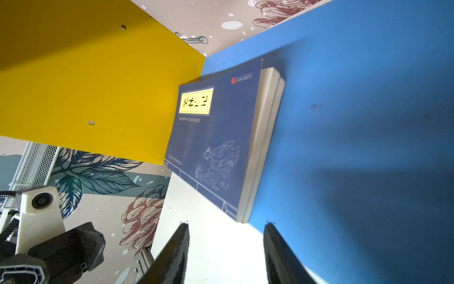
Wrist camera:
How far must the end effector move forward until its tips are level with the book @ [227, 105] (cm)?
Approximately 9.9 cm
